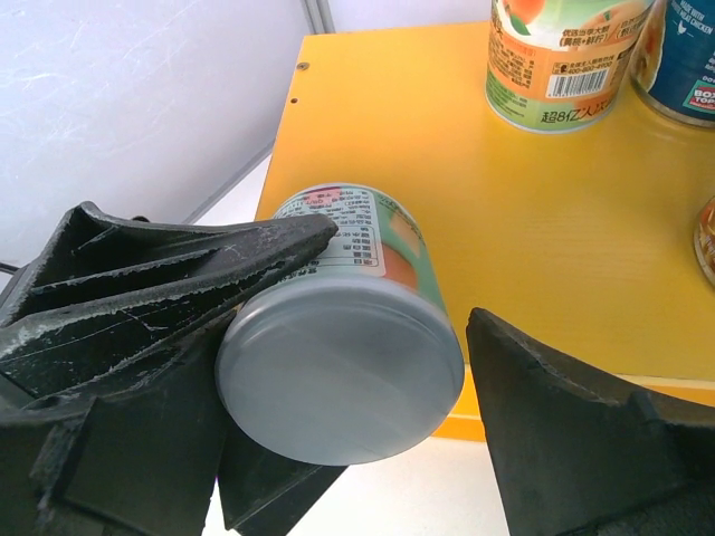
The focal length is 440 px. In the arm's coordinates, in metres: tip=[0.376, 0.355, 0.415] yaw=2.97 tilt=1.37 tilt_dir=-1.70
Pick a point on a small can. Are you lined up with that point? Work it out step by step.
Small can: at (674, 58)
Where the gripper would land, going straight down: (355, 317)
Error right in the picture ≈ 0.154 m
Error up in the picture ≈ 0.137 m
Picture right, in the arm's axes = (cos(yaw), sin(yaw)) = (cos(2.97), sin(2.97)) = (-0.985, 0.171)
Picture up, in the arm's axes = (-sin(yaw), cos(yaw)) = (-0.171, -0.985)
Move = error right × picture right + error up × picture up = 0.154 × (-0.985, 0.171) + 0.137 × (-0.171, -0.985) = (-0.175, -0.109) m
New position = tip + move = (0.376, 0.355) + (-0.175, -0.109) = (0.201, 0.246) m
Length of the move = √((-0.175)² + (-0.109)²) = 0.206 m
Lined up (within 0.02 m)? 0.206 ≥ 0.02, so no
